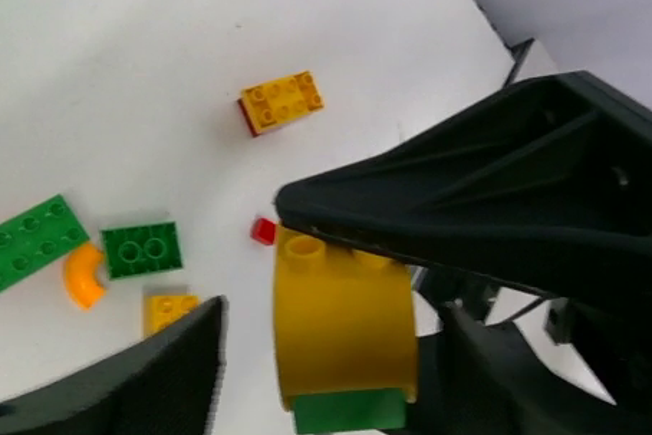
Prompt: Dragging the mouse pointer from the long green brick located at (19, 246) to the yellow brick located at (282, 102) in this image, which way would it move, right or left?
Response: right

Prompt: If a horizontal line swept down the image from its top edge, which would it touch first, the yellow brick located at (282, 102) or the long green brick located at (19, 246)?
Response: the yellow brick

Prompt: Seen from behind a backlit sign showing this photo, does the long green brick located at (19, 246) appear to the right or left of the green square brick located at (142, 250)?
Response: right

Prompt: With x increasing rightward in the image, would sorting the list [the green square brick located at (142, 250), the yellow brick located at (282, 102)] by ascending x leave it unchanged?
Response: yes

